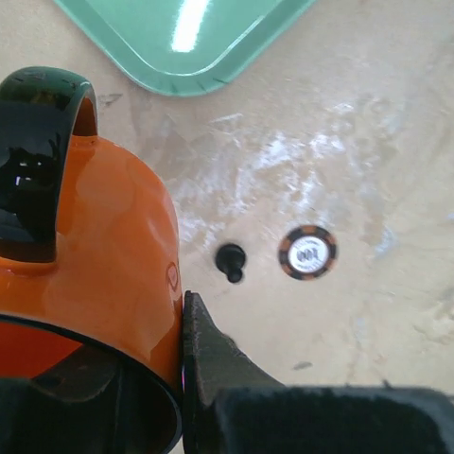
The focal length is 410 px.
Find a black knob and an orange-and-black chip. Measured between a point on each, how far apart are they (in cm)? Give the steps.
Black knob: at (229, 259), depth: about 27.0 cm
Orange-and-black chip: at (307, 250), depth: about 27.6 cm
Offset across the image: about 5.4 cm
Depth offset = 27.6 - 27.0 = 0.6 cm
Total distance = sqrt(offset across the image^2 + depth offset^2) = sqrt(5.4^2 + 0.6^2) = 5.4 cm
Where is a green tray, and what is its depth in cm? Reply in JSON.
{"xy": [182, 44], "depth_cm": 22.7}
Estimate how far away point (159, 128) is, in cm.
24.6
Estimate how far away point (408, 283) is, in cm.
29.1
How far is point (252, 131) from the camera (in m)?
0.249
